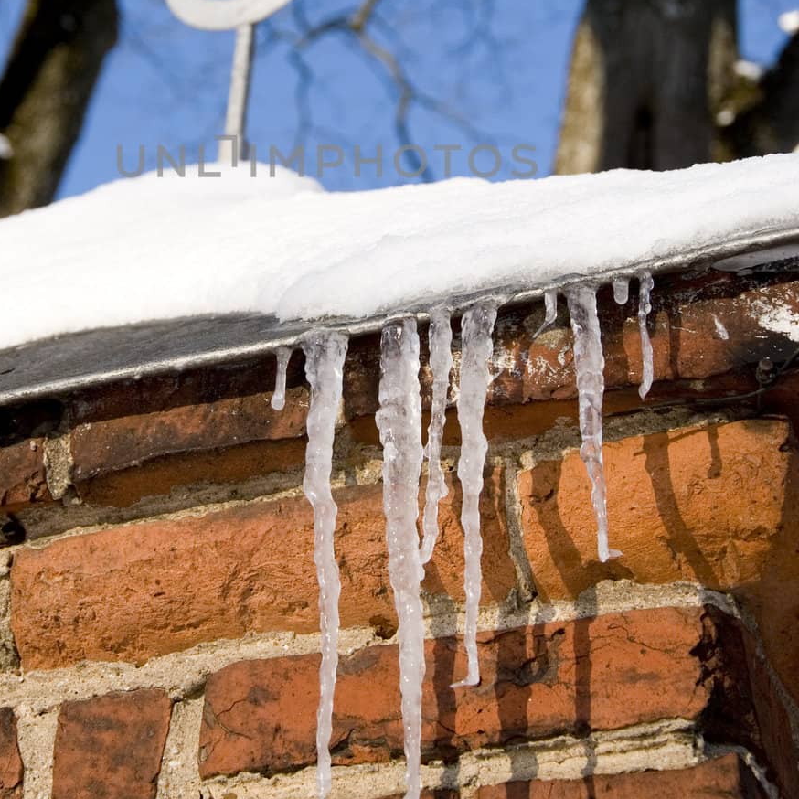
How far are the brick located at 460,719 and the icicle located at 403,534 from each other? 99 millimetres
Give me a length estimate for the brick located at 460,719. 259 millimetres
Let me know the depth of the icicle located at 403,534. 1202 millimetres
